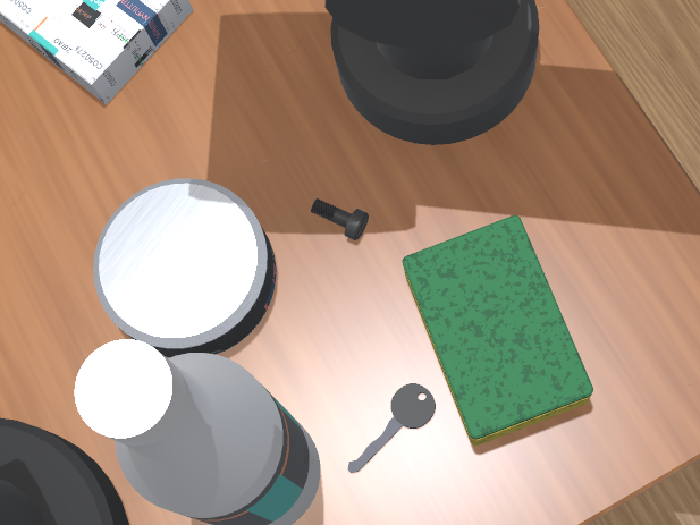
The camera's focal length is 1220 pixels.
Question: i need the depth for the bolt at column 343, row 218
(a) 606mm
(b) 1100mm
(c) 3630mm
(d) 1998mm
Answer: (a) 606mm

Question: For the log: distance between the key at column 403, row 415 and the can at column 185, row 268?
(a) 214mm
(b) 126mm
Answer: (b) 126mm

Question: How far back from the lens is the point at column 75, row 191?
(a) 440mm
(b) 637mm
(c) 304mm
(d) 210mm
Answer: (b) 637mm

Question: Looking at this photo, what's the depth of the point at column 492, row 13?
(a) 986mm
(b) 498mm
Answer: (b) 498mm

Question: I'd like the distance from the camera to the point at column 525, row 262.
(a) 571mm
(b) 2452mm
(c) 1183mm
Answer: (a) 571mm

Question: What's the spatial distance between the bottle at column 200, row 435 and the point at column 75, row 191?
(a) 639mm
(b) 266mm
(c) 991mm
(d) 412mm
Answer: (b) 266mm

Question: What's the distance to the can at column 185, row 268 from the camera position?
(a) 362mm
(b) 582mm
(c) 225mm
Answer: (b) 582mm

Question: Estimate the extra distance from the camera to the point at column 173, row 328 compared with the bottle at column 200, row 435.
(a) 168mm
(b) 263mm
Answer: (a) 168mm

